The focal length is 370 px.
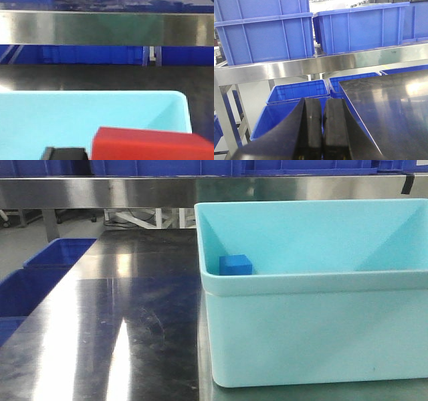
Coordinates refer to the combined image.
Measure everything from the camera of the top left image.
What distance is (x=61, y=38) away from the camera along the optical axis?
2.020ft

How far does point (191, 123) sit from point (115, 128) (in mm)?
420

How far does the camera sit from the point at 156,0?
66.9cm

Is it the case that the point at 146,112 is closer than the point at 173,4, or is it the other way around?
the point at 146,112

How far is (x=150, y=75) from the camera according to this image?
61.9cm

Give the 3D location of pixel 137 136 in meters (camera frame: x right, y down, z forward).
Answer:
(0.008, 0.015, 0.096)

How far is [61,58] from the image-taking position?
4.791ft

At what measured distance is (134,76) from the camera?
62.0 centimetres

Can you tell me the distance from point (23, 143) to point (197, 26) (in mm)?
321

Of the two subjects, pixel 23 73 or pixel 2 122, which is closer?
pixel 2 122

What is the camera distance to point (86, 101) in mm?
400

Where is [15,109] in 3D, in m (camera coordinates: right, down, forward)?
(-0.096, 0.031, 0.409)

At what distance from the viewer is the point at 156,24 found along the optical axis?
58.5 cm

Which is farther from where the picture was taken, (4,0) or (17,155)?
(4,0)

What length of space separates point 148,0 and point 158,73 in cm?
14.1

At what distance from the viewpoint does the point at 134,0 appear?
66.3 centimetres

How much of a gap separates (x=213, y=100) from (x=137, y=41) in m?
0.155
